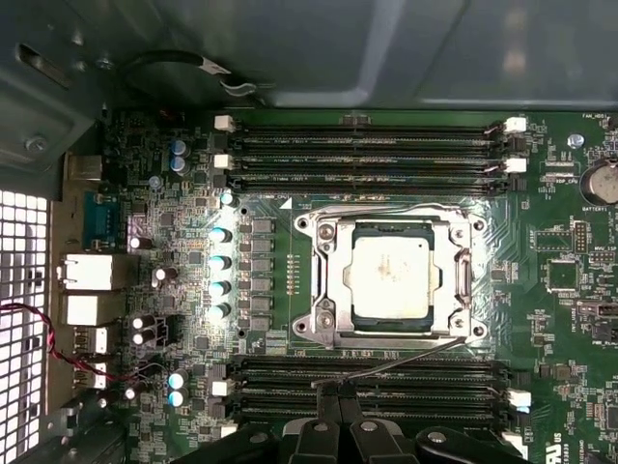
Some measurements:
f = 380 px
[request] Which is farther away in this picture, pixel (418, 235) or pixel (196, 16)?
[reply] Pixel (418, 235).
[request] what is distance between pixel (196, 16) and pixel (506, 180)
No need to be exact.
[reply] 6 inches.
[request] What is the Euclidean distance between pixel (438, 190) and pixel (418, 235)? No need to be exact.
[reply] 1 inch.
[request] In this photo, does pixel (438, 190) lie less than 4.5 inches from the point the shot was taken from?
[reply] No.
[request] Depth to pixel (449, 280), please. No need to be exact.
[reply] 8 inches.
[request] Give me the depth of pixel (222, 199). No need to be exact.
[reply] 8 inches.
